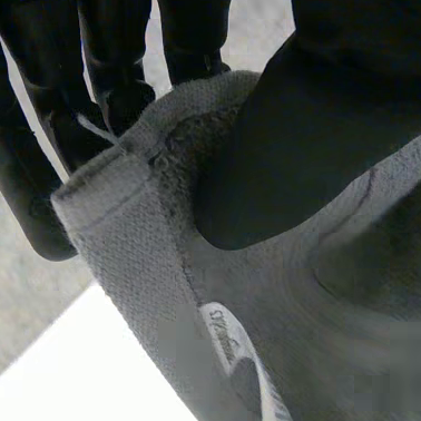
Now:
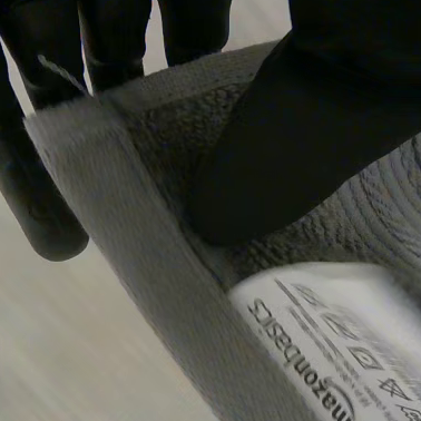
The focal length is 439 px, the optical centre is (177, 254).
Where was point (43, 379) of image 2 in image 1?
out of view
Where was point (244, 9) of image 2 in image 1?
out of view
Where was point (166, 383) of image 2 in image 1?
out of view
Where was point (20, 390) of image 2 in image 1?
out of view
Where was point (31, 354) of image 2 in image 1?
out of view
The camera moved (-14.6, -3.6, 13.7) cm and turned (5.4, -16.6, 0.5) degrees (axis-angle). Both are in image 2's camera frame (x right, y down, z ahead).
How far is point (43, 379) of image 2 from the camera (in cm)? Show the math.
In image 1: out of view, so can't triangulate
Estimated depth ≈ 51.9 cm
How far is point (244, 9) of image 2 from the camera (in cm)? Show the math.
In image 1: out of view, so can't triangulate
Estimated depth ≈ 54.8 cm
